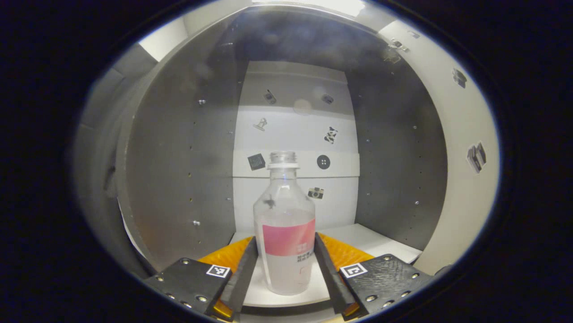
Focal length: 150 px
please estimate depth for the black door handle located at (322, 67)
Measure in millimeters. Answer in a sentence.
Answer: No black door handle in view, so I can't say.
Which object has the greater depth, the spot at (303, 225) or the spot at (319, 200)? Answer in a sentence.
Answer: The spot at (319, 200) is further away.
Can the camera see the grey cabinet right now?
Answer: yes
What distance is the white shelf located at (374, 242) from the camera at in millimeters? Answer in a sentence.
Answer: It's roughly 242 mm from the lens.
